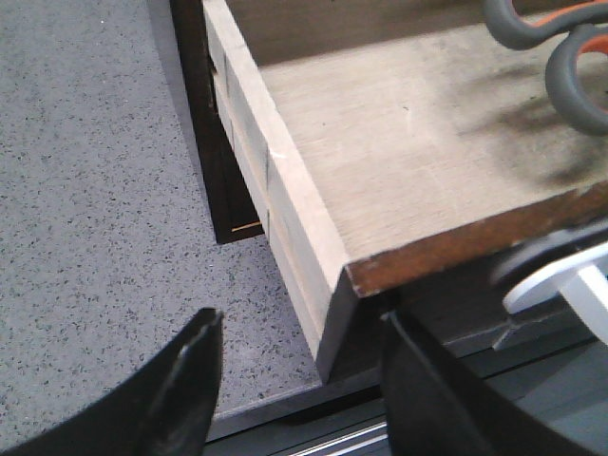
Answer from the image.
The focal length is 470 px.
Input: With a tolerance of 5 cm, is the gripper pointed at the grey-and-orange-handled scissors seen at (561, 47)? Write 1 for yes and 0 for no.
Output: 0
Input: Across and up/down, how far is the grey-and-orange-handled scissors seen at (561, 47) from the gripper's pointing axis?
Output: 10.5 cm right; 6.6 cm up
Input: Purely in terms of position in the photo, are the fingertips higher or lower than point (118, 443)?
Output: higher
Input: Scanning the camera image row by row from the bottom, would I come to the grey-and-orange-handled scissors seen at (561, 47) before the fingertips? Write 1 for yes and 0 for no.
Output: 0
